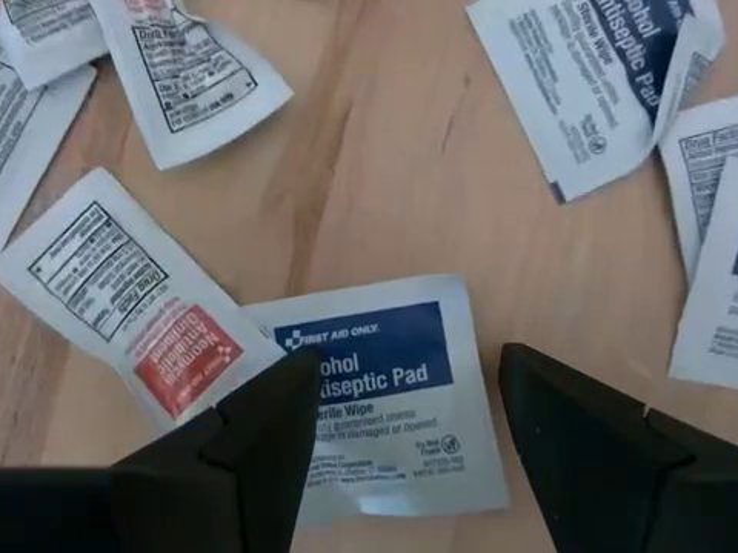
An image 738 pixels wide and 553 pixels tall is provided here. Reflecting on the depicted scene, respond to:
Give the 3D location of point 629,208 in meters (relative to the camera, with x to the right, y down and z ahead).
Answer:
(0.052, -0.014, 0.101)

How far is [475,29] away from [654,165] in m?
0.045

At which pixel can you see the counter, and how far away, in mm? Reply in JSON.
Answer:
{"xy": [371, 200], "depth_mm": 100}

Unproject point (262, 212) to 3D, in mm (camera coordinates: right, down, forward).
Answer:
(-21, -13, 100)

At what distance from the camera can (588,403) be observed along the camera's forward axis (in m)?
0.076

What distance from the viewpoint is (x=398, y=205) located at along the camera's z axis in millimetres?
100

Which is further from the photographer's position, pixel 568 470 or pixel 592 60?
pixel 592 60

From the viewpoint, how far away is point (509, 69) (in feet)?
0.324

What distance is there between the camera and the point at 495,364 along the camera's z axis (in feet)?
0.338

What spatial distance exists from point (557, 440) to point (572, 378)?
1.1 cm

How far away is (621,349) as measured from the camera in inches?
4.03

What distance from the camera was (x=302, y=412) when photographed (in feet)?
0.282

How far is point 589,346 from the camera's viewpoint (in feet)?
0.336

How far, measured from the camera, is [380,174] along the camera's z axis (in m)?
0.100

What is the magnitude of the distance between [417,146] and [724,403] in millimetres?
82

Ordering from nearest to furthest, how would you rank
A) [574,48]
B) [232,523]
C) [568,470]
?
[232,523], [568,470], [574,48]

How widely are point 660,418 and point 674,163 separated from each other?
53mm

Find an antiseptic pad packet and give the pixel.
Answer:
(378, 384)
